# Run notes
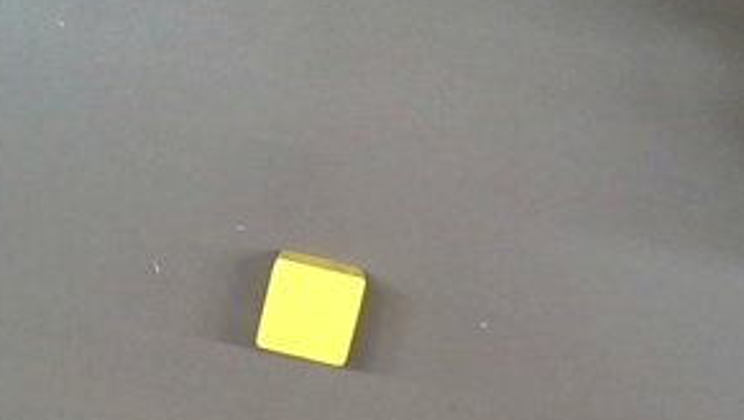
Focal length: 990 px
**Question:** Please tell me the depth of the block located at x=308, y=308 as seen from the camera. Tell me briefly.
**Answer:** Looks like 53.2 cm.

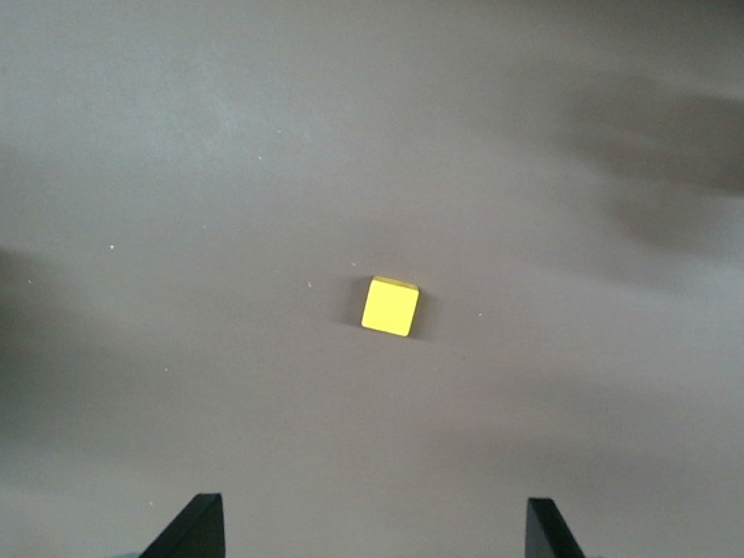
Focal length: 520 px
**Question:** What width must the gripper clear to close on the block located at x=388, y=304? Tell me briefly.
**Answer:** About 5.5 cm, judging by the image.

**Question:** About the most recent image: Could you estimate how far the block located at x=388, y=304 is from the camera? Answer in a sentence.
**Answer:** It's roughly 53.1 cm from the lens.

